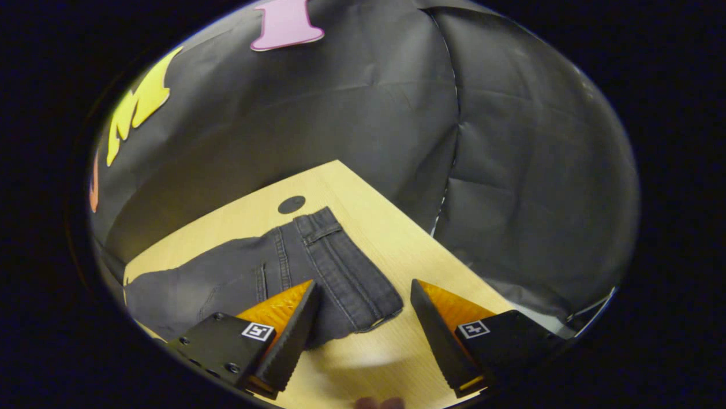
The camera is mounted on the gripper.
depth reading for the pale wooden table at column 390, row 240: 19.4 centimetres
the pale wooden table at column 390, row 240 to the jeans at column 269, row 274 straight line: 13.9 centimetres
farthest of the point at column 437, row 86 and the jeans at column 269, row 274: the point at column 437, row 86
depth of the point at column 363, row 193: 28.5 centimetres
deeper object, the point at column 429, row 142 vs the point at column 223, row 127: the point at column 429, row 142
closer: the point at column 232, row 255 or the point at column 314, row 131: the point at column 232, row 255
the point at column 385, row 242 distance from lens: 19.3 centimetres
